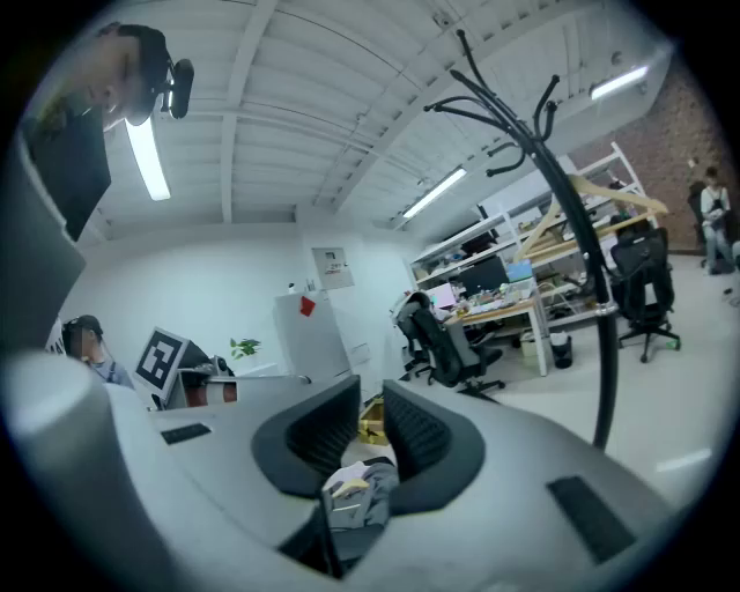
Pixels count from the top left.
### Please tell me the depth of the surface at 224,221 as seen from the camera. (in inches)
66.2 in.

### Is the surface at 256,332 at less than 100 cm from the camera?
No.

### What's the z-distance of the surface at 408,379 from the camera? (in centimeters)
236.6 cm.

